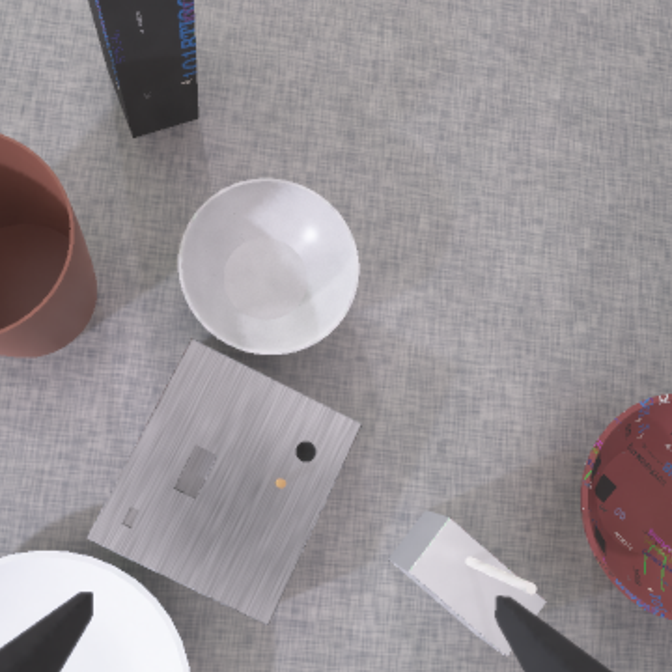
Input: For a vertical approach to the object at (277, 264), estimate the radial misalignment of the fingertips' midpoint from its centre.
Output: 12.1 cm
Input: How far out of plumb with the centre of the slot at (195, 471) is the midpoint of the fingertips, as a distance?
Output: 3.2 cm
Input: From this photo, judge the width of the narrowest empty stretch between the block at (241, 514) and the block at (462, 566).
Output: 4.8 cm
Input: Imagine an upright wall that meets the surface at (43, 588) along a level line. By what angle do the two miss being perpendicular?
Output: 31 deg
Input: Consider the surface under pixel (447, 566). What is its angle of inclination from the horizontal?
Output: 0 deg
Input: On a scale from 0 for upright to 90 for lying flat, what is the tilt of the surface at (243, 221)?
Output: 49 deg
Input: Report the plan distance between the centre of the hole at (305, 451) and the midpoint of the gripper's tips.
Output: 4.0 cm
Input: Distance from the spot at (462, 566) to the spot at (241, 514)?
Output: 10.7 cm
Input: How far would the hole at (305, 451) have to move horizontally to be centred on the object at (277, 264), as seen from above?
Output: 9.3 cm
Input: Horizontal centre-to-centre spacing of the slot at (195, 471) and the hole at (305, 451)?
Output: 5.3 cm
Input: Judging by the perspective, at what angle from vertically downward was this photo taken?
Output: 14 deg
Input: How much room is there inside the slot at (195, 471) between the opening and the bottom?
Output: 0.6 cm
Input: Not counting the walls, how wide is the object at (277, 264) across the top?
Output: 8.6 cm
